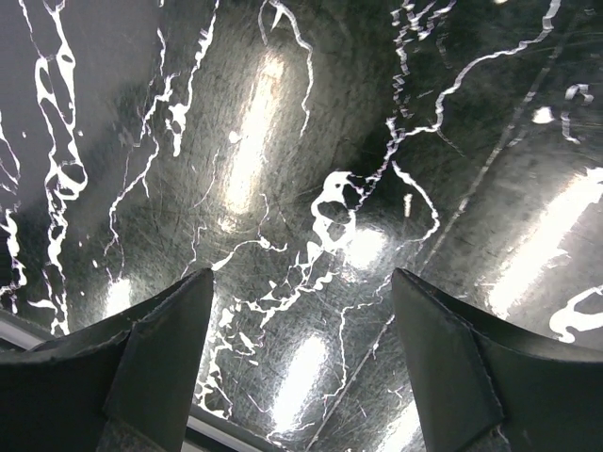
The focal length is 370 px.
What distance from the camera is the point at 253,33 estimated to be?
162mm

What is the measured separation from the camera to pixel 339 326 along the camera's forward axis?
0.690 feet

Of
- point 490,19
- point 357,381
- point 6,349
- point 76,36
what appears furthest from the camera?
point 6,349

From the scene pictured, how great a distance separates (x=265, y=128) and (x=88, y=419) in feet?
0.461

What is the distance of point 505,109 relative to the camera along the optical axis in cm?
15.1

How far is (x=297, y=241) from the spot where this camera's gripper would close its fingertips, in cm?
4.9

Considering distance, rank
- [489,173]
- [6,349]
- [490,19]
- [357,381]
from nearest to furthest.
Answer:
[490,19]
[489,173]
[357,381]
[6,349]

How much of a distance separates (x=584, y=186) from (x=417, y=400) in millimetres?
116

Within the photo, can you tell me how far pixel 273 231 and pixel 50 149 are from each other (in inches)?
5.50

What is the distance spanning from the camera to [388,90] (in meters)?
0.159

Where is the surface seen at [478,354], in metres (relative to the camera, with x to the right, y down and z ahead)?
(0.036, 0.026, 0.077)

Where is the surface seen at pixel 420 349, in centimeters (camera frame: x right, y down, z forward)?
(3.6, 3.7, 11.5)

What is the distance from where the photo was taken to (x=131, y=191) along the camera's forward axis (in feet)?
0.685

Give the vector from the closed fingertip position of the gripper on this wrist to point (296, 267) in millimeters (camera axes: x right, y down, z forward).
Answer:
(-3, 1, 53)

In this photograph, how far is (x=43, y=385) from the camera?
5.4cm

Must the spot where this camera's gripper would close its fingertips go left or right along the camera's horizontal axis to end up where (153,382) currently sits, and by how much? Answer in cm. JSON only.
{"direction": "left", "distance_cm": 3.7}

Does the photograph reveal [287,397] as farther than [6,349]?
No

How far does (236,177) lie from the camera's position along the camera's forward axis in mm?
190

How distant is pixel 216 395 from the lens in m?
0.257

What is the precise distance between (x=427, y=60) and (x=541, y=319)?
0.136 metres

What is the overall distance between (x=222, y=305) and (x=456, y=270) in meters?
0.134

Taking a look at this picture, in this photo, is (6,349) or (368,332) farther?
(6,349)

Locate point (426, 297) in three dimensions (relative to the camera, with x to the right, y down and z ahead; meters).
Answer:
(0.037, 0.020, 0.112)

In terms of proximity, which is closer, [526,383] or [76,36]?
[526,383]

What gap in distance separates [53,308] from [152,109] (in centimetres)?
17.4

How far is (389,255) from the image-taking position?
7.36 inches

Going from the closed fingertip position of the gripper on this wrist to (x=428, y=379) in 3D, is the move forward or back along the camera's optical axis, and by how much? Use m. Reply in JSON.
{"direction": "back", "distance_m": 0.041}
